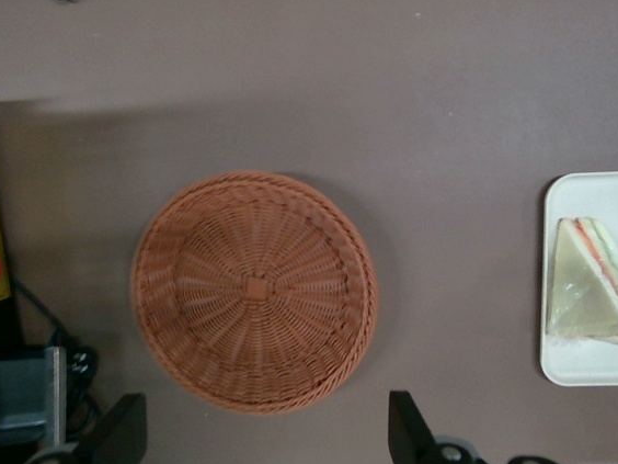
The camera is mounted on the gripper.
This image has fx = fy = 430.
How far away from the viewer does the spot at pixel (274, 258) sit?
53 centimeters
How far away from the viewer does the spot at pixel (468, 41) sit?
48 centimeters
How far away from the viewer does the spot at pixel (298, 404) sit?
51 centimeters
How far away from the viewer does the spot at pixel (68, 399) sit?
57 centimeters
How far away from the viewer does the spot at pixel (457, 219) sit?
51 centimeters
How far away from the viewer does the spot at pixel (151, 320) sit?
53 centimeters
